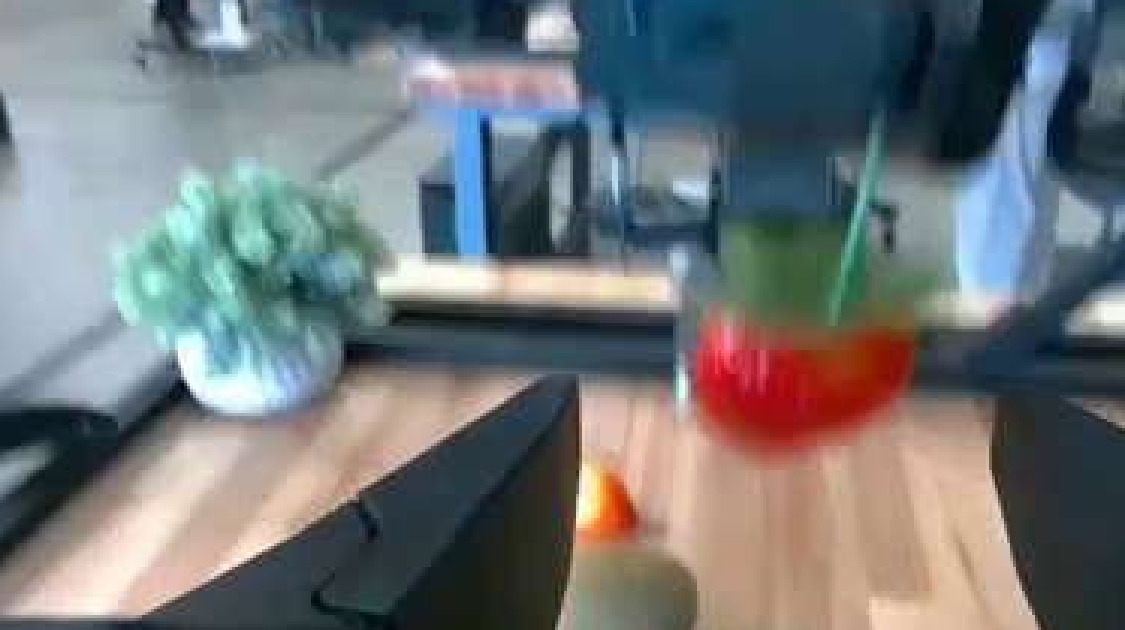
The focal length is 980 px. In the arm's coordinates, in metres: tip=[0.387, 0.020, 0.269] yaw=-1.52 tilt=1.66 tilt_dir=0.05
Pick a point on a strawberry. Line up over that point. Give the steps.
Strawberry: pixel (800, 369)
Spot straight below the gripper: (792, 442)
Gap right in the image ≈ 0.000 m
Gap up in the image ≈ -0.001 m
Image right, in the arm's axes = (cos(yaw), sin(yaw)) = (cos(-1.52), sin(-1.52)) = (0.051, -0.999)
Image up, in the arm's axes = (-sin(yaw), cos(yaw)) = (0.999, 0.051)
Move = gap right × image right + gap up × image up = 0.000 × (0.051, -0.999) + (-0.001) × (0.999, 0.051) = (-0.001, 0.000) m
New position = tip + move = (0.387, 0.020) + (-0.001, 0.000) = (0.386, 0.020) m
Length of the move = √((-0.001)² + 0.000²) = 0.001 m
Lined up to begin with (within 0.02 m)? 0.001 < 0.02, so yes
